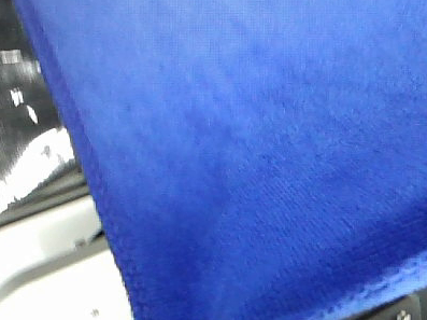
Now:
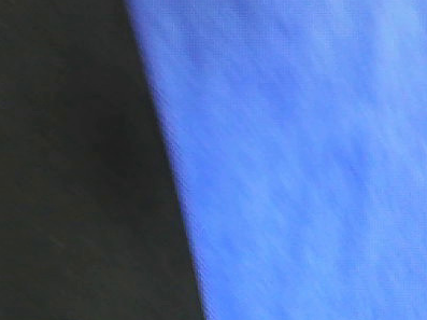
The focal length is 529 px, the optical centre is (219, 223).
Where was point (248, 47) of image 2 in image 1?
out of view
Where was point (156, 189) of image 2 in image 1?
out of view
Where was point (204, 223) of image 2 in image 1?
out of view
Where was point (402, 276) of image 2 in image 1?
out of view
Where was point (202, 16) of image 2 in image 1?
out of view
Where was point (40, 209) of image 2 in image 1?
out of view
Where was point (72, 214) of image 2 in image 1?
out of view
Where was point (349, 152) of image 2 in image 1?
out of view
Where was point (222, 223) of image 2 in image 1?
out of view
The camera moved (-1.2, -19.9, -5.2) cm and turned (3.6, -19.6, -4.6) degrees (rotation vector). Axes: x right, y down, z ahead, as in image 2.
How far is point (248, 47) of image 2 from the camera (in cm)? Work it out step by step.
Match in image 1: out of view, so can't triangulate
Depth by eye: about 26.6 cm
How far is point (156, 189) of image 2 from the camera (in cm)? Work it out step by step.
Match in image 1: out of view, so can't triangulate
Depth by eye: about 27.9 cm
